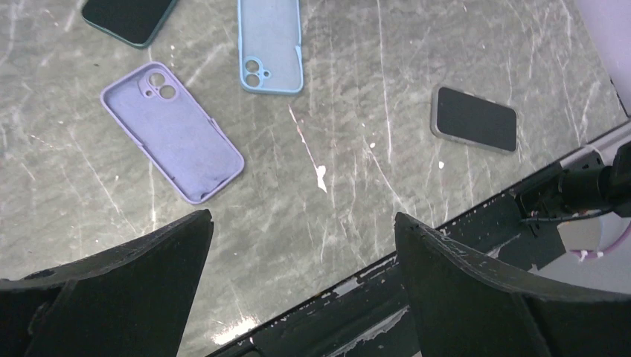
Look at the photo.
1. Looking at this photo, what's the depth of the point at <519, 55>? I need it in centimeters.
The point at <519, 55> sits about 52.4 cm away.
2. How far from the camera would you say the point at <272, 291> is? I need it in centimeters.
About 35.4 cm from the camera.
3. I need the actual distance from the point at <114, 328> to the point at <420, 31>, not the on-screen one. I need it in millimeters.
It's about 510 mm.
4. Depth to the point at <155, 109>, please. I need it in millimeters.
I'd say 342 mm.
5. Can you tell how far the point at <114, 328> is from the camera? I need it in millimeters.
It's about 79 mm away.
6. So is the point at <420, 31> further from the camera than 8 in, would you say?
Yes.
